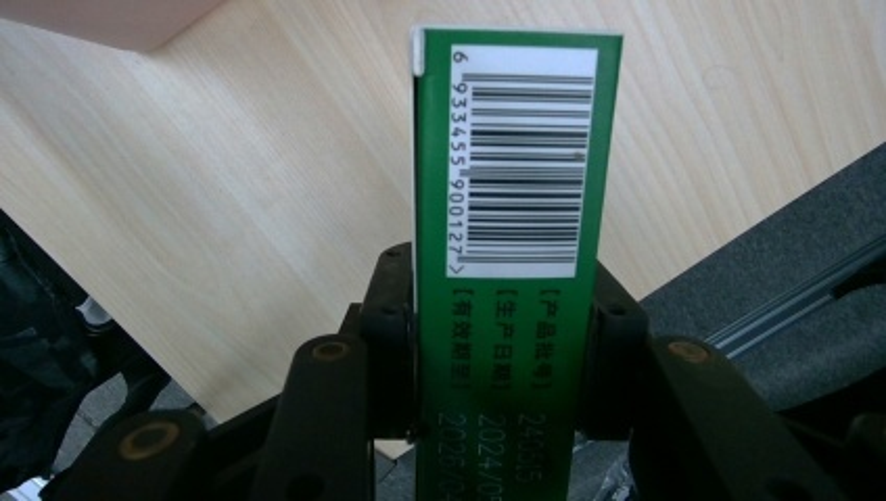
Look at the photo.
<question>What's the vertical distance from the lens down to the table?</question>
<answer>272 millimetres</answer>
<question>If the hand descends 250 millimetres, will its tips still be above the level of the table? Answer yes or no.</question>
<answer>No</answer>
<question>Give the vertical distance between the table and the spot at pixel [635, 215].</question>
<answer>0 millimetres</answer>
